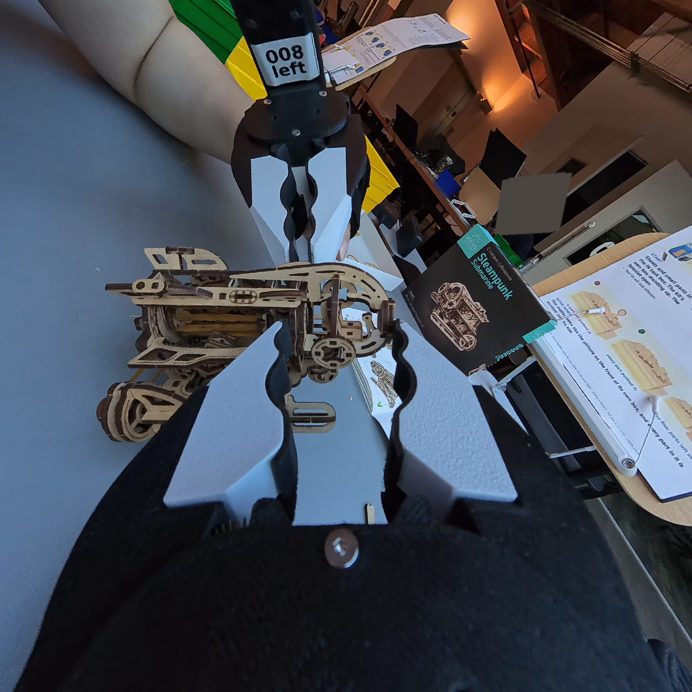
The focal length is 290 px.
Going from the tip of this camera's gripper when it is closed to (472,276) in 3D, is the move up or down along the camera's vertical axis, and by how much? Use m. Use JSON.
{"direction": "up", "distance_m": 0.096}

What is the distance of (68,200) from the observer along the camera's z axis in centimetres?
22.5

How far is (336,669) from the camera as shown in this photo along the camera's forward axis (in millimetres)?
38

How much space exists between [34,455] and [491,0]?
7.365 metres

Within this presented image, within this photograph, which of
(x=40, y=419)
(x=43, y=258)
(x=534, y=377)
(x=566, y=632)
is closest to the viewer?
(x=566, y=632)

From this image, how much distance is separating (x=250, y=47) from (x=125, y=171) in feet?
0.600

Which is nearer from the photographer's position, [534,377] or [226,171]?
[226,171]

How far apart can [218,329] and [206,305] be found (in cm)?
1.8

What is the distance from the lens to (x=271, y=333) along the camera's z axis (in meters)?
0.118

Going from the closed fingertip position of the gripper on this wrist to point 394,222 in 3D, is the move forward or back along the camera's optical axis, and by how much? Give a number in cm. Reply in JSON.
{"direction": "forward", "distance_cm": 57.8}

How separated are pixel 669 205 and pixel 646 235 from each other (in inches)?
171.13

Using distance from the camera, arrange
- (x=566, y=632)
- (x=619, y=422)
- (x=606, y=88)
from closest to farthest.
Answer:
(x=566, y=632) → (x=619, y=422) → (x=606, y=88)

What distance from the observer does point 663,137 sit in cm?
331.3

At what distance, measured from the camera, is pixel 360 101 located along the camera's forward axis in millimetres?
2702

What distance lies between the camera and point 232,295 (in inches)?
5.48

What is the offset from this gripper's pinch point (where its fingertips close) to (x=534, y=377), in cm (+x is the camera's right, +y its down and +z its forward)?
(77.8, 14.4, 104.2)

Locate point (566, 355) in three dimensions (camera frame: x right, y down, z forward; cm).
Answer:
(31.4, 1.4, 41.4)

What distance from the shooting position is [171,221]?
0.921 ft

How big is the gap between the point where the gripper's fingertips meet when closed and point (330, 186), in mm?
91

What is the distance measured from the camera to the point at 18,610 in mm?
116

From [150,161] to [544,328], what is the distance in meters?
0.507

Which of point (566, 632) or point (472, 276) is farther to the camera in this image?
point (472, 276)

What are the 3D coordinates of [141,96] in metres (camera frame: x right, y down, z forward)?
(-0.221, -0.269, 0.313)

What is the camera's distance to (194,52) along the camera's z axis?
11.67 inches

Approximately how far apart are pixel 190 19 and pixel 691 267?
871 mm

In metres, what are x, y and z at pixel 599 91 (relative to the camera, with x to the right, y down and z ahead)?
(3.334, -3.353, 3.823)

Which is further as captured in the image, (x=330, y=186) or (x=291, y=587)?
(x=330, y=186)
